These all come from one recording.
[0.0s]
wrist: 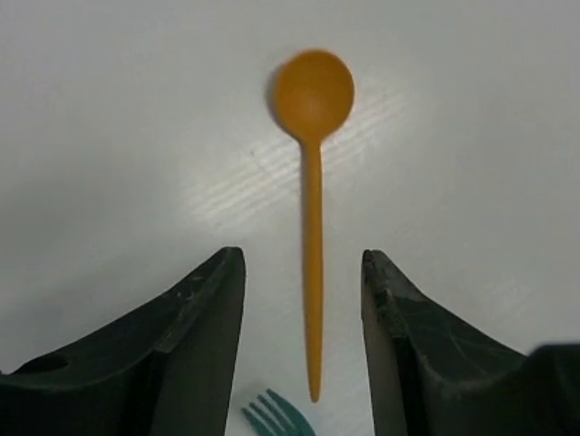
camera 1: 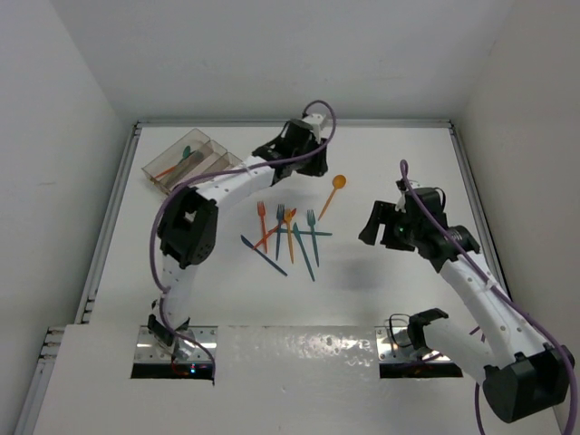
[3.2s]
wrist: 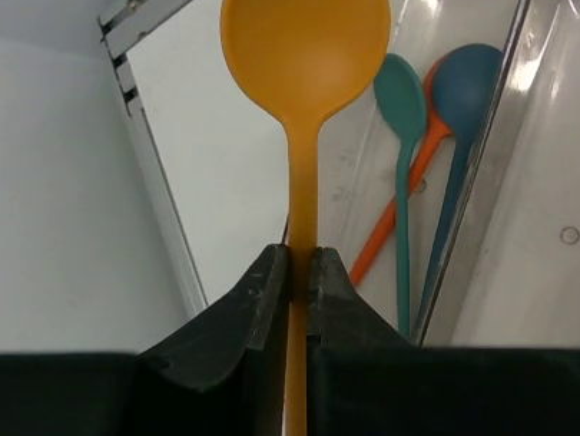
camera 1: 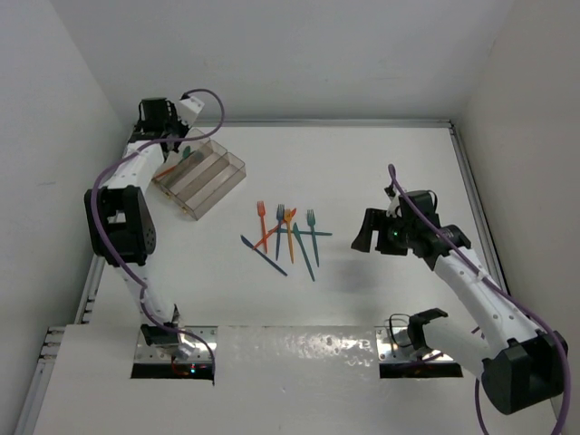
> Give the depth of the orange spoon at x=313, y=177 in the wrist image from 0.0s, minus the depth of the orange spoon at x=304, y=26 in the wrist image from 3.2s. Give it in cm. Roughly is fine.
15 cm
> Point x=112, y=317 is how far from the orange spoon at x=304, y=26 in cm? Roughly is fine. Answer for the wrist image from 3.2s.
37 cm
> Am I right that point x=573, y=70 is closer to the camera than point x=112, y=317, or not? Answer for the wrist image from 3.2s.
Yes
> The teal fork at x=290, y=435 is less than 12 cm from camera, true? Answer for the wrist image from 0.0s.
No
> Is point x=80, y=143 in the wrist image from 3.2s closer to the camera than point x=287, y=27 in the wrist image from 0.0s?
No
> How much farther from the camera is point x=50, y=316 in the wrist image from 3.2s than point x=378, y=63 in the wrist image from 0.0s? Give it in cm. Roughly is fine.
13 cm
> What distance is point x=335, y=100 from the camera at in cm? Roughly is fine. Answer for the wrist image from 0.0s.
28 cm
